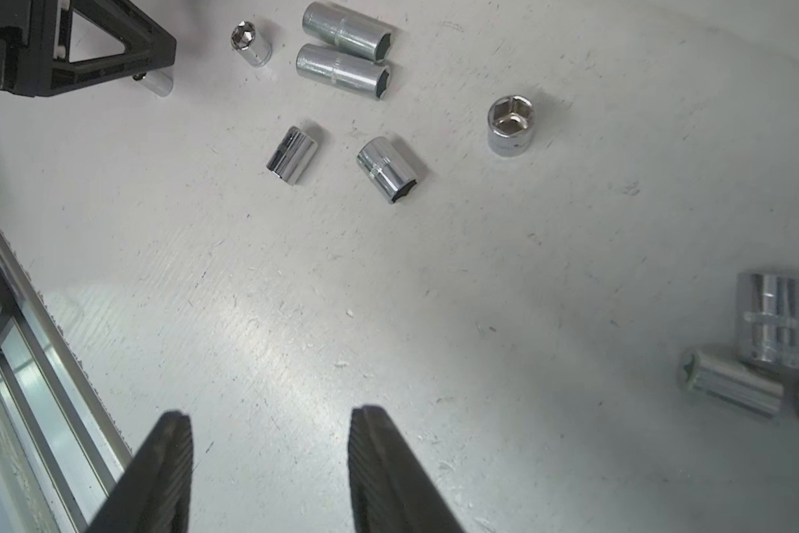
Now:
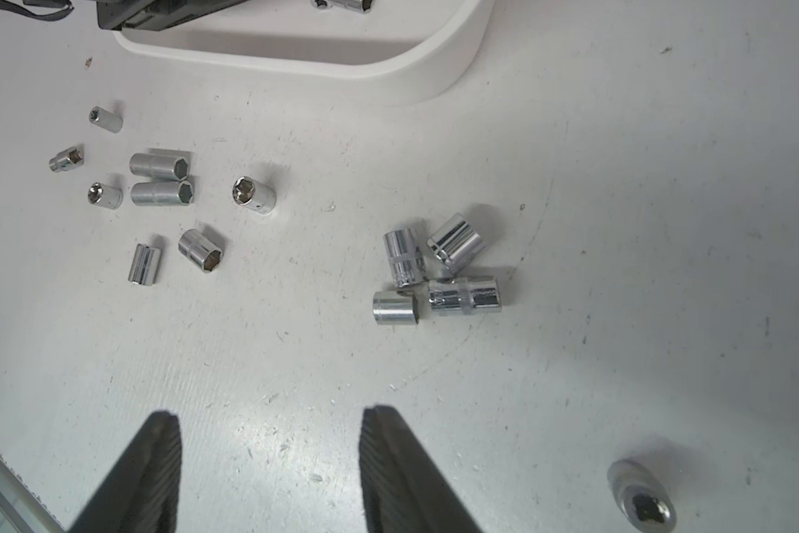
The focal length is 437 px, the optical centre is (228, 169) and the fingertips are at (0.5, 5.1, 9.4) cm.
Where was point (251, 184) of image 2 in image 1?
[527, 109]
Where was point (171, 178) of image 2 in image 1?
[365, 55]
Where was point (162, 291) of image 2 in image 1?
[304, 198]
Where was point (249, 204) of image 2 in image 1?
[506, 137]
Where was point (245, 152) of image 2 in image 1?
[494, 57]
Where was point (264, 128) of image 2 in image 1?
[539, 32]
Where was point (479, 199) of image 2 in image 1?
out of view
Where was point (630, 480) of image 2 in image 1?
out of view
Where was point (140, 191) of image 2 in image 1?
[313, 57]
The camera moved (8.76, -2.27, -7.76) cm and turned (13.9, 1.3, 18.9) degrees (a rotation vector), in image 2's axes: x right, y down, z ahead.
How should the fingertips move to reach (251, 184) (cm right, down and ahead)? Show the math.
Same point in image 1: (527, 109)
Lens distortion: small
With the camera's turn undone = (527, 109) rotated by (-13.9, -1.3, -18.9) degrees = (487, 126)
Parallax in x = 487 − 251 = 236 px
Pixels from centre = 487 − 228 = 259 px
Depth = (focal length × move right − pixels from centre × move ahead) / parallax = (437 × 8.76 − 259 × (-7.76)) / 236 = (3828.12 − (-2009.84)) / 236 = 5837.96 / 236 = 24.7 cm
Right of the camera = (x − centre x) × depth / focal length = (251 − 228) × 24.7 / 437 = 1.3 cm
Down from the camera = (y − centre y) × depth / focal length = (184 − 169) × 24.7 / 437 = 0.8 cm
From the fingertips = (right, down, depth) − fingertips = (1.3, 0.8, 24.7) − (0.5, 5.1, 9.4) = (0.8, -4.3, 15.3) cm
Between the fingers? no
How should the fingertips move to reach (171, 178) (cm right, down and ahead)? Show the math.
Same point in image 1: (365, 55)
Lens distortion: small
With the camera's turn undone = (365, 55) rotated by (-13.9, -1.3, -18.9) degrees = (324, 128)
Parallax in x = 324 − 171 = 153 px
Pixels from centre = 324 − 228 = 96 px
Depth = (focal length × move right − pixels from centre × move ahead) / parallax = (437 × 8.76 − 96 × (-7.76)) / 153 = (3828.12 − (-744.96)) / 153 = 4573.08 / 153 = 29.9 cm
Right of the camera = (x − centre x) × depth / focal length = (171 − 228) × 29.9 / 437 = -3.9 cm
Down from the camera = (y − centre y) × depth / focal length = (178 − 169) × 29.9 / 437 = 0.6 cm
From the fingertips = (right, down, depth) − fingertips = (-3.9, 0.6, 29.9) − (0.5, 5.1, 9.4) = (-4.4, -4.5, 20.5) cm
Between the fingers? no
